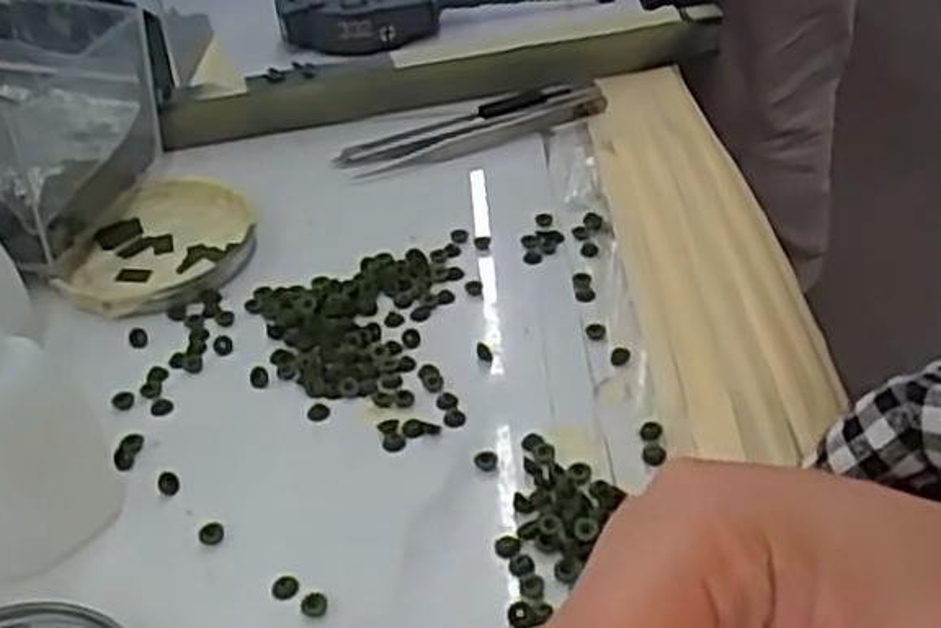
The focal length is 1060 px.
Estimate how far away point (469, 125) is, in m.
0.493
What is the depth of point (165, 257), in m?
0.421
